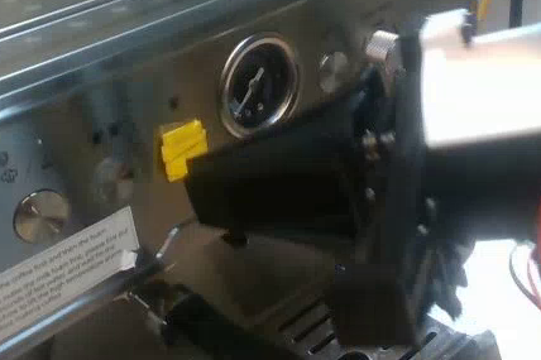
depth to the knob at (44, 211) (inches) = 10.2
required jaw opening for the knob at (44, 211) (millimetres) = 19
